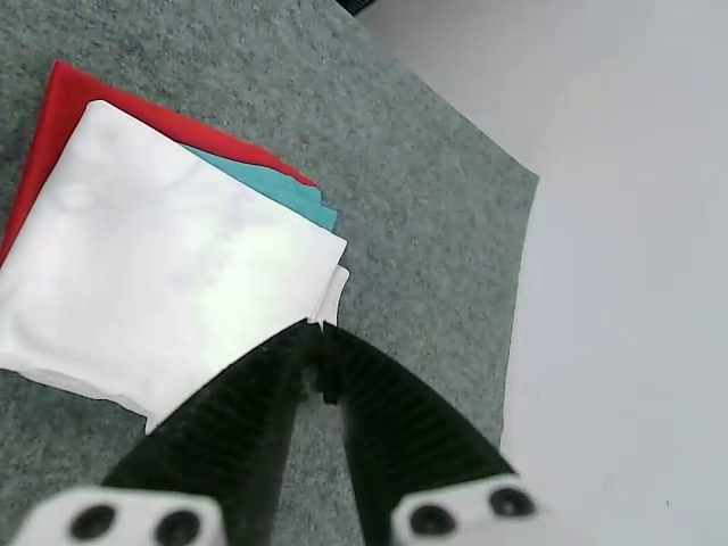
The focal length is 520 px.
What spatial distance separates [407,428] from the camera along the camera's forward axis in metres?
0.097

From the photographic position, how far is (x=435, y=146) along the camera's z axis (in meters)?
0.502

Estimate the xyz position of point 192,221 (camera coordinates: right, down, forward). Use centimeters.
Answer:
(-9.0, -2.4, 28.3)

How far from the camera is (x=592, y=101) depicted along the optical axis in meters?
0.600

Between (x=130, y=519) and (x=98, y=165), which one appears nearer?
(x=130, y=519)

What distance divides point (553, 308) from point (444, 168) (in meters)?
0.187

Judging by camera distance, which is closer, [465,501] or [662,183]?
[465,501]

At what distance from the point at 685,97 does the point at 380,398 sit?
563 millimetres

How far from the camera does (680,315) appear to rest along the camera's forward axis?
1.486ft

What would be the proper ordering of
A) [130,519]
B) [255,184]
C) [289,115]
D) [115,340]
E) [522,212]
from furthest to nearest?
[522,212] → [289,115] → [255,184] → [115,340] → [130,519]

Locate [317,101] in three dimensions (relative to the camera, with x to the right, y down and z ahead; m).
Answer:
(-0.032, -0.132, 0.417)

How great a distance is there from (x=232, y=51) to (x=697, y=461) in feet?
1.552

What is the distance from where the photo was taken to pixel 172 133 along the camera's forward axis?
32.0 cm

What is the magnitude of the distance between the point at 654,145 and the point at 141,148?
0.491 meters

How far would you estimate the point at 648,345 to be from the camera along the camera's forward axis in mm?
462

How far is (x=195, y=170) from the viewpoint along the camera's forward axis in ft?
0.943

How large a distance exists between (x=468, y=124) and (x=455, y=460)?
497mm

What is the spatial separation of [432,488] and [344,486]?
33.1 cm

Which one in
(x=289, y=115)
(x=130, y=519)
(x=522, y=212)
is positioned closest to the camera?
(x=130, y=519)

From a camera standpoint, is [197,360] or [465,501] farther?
[197,360]

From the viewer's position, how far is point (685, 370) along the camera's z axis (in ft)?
1.427

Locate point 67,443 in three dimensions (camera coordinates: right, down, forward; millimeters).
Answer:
(-155, 94, 276)

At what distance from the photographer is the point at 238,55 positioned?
377 millimetres
